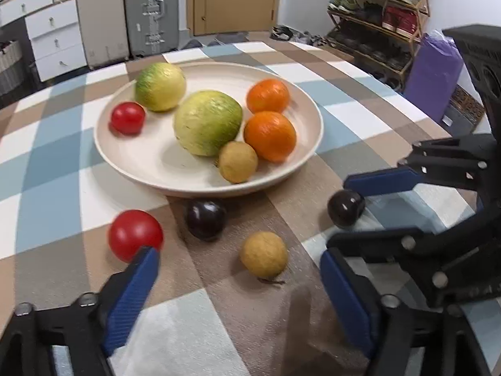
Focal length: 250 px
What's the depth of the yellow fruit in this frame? 12cm.
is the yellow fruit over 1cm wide Yep.
